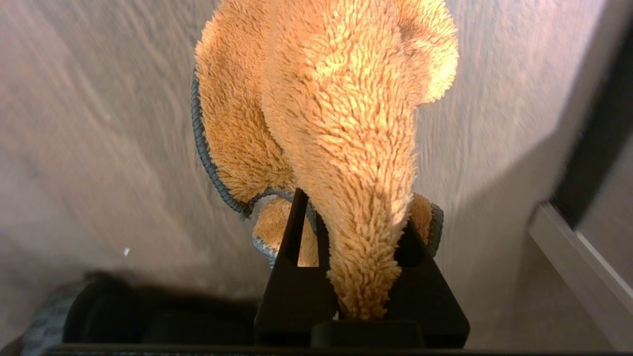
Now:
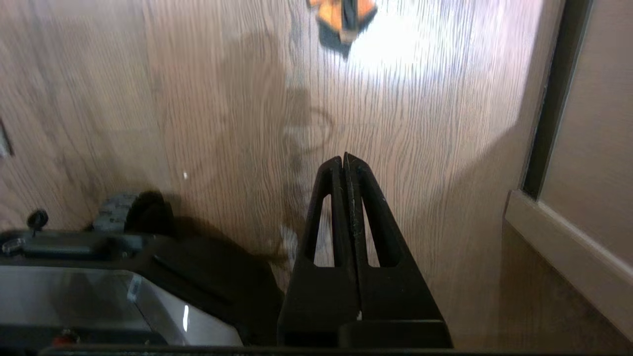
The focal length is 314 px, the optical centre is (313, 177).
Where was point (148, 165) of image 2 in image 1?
[76, 248]
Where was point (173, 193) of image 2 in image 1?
[121, 268]
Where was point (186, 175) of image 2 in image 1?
[127, 250]
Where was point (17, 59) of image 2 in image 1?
out of view
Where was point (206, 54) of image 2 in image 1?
[82, 119]
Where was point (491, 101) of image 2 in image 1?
[521, 109]
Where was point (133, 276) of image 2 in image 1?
out of view
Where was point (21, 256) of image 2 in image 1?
out of view
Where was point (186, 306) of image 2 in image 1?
out of view
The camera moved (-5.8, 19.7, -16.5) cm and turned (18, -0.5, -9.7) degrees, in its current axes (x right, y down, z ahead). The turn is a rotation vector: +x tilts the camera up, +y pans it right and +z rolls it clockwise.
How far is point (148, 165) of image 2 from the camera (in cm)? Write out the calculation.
Match in image 1: (76, 248)
Lens distortion: small
Without the rotation = (76, 248) rotated by (-18, 0.5, 9.7) degrees = (37, 314)
Shift in y = 314 - 165 = 149 px
Pixels from centre = 314 - 177 = 137 px
Depth = (focal length * move down - pixels from centre * move ahead) / shift = (314 * 19.7 - 137 * (-16.5)) / 149 = (6185.8 - (-2260.5)) / 149 = 8446.3 / 149 = 56.7 cm
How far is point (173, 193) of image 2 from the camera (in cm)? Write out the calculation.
Match in image 1: (121, 268)
Lens distortion: small
Without the rotation = (121, 268) rotated by (-18, 0.5, 9.7) degrees = (75, 347)
Shift in y = 347 - 193 = 154 px
Pixels from centre = 347 - 177 = 170 px
Depth = (focal length * move down - pixels from centre * move ahead) / shift = (314 * 19.7 - 170 * (-16.5)) / 154 = (6185.8 - (-2805)) / 154 = 8990.8 / 154 = 58.4 cm
